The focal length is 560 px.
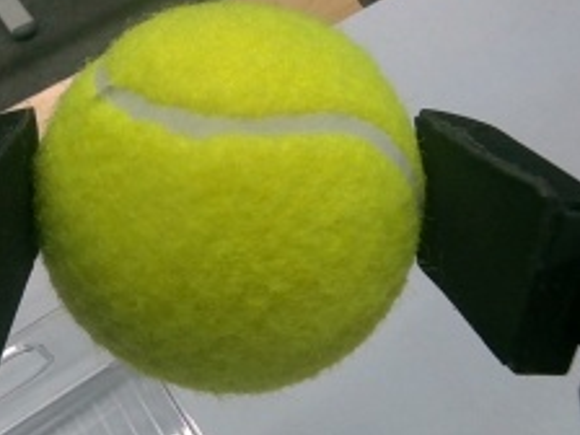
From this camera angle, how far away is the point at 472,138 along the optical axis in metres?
0.10

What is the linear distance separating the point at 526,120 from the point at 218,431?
27.1 cm

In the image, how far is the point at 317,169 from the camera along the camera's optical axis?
67 millimetres

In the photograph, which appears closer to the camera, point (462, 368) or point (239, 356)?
point (239, 356)

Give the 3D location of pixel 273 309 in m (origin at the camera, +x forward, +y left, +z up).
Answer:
(0.070, 0.002, -0.011)

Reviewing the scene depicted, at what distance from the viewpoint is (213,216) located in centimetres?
6.5

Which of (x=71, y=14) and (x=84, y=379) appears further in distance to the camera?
(x=71, y=14)

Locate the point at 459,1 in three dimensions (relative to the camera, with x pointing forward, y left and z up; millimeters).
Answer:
(450, -126, 165)

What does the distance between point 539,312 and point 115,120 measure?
6.2 cm

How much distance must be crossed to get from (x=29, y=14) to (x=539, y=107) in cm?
147.8

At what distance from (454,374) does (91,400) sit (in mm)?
177

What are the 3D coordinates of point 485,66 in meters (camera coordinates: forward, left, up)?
(0.411, -0.131, 0.105)

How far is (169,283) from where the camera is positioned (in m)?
0.07

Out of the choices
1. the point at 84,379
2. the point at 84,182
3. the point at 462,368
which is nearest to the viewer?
the point at 84,182

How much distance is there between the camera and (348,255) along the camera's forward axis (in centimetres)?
7.2

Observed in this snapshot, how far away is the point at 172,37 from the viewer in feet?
0.23

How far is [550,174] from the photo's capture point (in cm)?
8.3

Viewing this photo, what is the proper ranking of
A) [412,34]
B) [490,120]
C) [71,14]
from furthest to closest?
[71,14] > [412,34] > [490,120]

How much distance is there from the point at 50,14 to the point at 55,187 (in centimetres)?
163.3

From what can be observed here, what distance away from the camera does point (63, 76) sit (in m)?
1.34

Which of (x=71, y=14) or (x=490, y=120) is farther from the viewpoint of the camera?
(x=71, y=14)

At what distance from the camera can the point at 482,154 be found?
9.0 centimetres

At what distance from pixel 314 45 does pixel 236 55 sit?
0.01 metres
